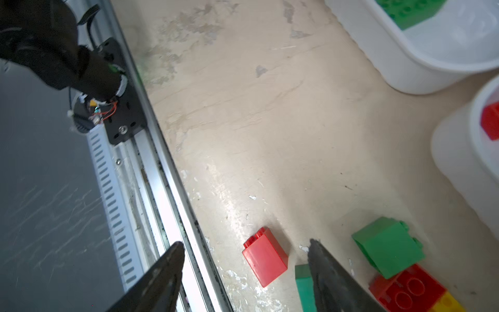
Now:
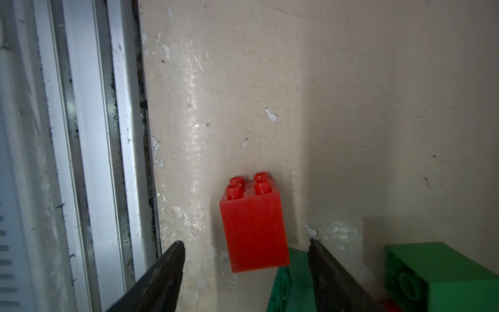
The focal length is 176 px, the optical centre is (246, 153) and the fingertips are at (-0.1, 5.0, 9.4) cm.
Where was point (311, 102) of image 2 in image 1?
[267, 181]
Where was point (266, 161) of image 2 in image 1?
[261, 220]
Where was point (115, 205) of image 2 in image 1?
[199, 288]
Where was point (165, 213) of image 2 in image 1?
[224, 277]
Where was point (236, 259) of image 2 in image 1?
[262, 280]
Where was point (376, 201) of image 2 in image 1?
[328, 212]
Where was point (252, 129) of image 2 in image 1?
[247, 208]
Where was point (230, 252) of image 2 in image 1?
[258, 278]
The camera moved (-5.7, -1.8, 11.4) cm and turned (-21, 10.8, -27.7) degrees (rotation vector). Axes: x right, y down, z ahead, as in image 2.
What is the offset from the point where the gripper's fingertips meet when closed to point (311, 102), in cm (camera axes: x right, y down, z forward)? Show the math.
Match in image 1: (267, 181)
Lens distortion: small
Without the rotation = (267, 181) rotated by (21, -10.8, 27.7) degrees = (235, 117)
Shift in x = 235 - 311 = -76 px
Pixels from centre = 235 - 246 = -11 px
Depth = (focal length * move right - pixels from centre * move ahead) / shift = (176 * (-5.7) - (-11) * 11.4) / (-76) = (-1003.2 - (-125.4)) / (-76) = -877.8 / (-76) = 11.5 cm
Right of the camera ≈ 4.2 cm
Down from the camera ≈ -3.1 cm
From the fingertips = (right, down, depth) - fingertips = (4.2, -3.1, 11.5) - (-0.1, 5.0, 9.4) = (4.3, -8.1, 2.1) cm
Is that point where the fingertips would close? no
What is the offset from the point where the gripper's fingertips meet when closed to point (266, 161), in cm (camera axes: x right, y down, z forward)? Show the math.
Match in image 1: (261, 220)
Lens distortion: small
Without the rotation = (261, 220) rotated by (21, -10.8, 27.7) degrees = (212, 147)
Shift in x = 212 - 266 = -54 px
Pixels from centre = 212 - 246 = -34 px
Depth = (focal length * move right - pixels from centre * move ahead) / shift = (176 * (-5.7) - (-34) * 11.4) / (-54) = (-1003.2 - (-387.6)) / (-54) = -615.6 / (-54) = 11.4 cm
Right of the camera = (x - centre x) * depth / focal length = (266 - 246) * 11.4 / 176 = 1.3 cm
Down from the camera = (y - centre y) * depth / focal length = (161 - 153) * 11.4 / 176 = 0.5 cm
From the fingertips = (right, down, depth) - fingertips = (1.3, 0.5, 11.4) - (-0.1, 5.0, 9.4) = (1.4, -4.5, 2.0) cm
Is that point where the fingertips would close? no
